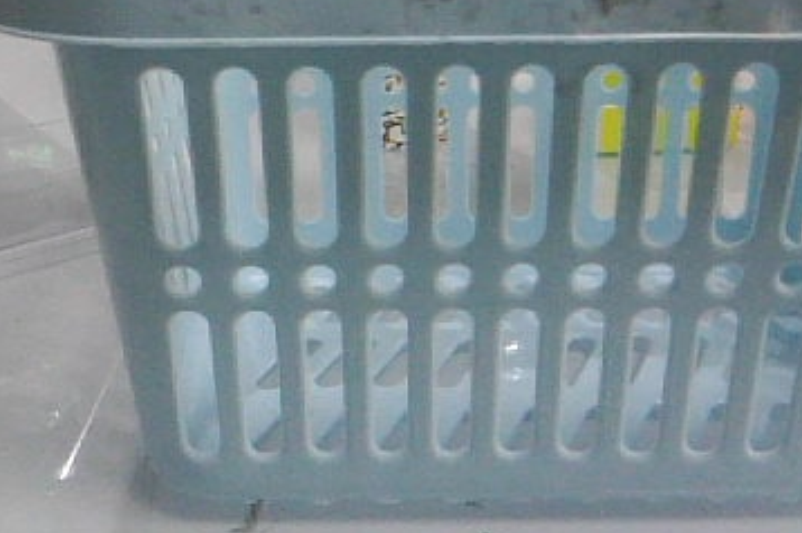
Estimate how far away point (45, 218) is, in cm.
56.2
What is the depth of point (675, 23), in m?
0.257
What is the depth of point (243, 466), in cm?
34.0
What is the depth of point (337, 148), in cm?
29.3
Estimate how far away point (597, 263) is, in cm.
30.6
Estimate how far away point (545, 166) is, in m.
0.294
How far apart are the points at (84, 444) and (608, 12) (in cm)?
24.7
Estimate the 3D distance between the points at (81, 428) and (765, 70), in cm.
26.7
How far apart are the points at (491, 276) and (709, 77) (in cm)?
8.0
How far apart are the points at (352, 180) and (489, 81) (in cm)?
4.6
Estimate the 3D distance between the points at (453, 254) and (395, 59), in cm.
5.9
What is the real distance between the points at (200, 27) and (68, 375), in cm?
22.4
